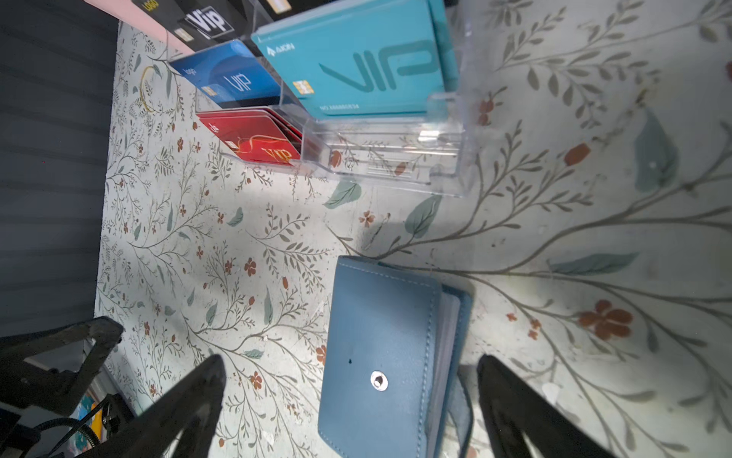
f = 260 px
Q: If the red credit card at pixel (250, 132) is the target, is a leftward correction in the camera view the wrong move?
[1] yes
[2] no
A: [2]
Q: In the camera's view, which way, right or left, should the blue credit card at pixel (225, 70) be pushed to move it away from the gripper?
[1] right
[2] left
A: [2]
